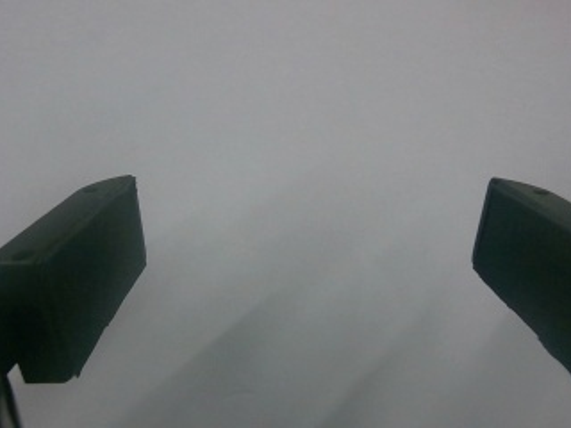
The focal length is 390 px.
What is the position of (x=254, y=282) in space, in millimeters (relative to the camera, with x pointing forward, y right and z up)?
(134, -11, -24)

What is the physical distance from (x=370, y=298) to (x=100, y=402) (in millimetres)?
89

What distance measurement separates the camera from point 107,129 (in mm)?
177

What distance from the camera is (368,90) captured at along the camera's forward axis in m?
0.201

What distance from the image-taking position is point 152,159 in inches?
6.56

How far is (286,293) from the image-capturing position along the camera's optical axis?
13.2 centimetres

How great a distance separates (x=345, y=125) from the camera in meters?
0.184

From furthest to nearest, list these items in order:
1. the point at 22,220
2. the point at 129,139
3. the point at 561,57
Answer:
the point at 561,57, the point at 129,139, the point at 22,220

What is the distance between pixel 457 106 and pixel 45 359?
201mm

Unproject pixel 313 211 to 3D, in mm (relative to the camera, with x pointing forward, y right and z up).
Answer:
(153, 11, 1)

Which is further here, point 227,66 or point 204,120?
point 227,66

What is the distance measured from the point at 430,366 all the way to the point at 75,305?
0.102 m

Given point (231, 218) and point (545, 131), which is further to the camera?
point (545, 131)

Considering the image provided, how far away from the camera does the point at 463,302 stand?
0.436 feet

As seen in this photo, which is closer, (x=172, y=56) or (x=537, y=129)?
(x=537, y=129)

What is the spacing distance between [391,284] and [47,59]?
0.695 ft

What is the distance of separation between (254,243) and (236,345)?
0.124 feet

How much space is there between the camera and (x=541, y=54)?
0.228 metres

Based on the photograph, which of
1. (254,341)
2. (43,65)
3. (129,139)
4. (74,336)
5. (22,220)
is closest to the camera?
(74,336)

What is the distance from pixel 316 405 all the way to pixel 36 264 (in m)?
0.086

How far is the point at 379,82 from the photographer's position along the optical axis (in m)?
0.205

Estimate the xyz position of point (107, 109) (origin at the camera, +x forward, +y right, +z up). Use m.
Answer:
(0.185, -0.086, 0.050)

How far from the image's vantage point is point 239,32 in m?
0.229
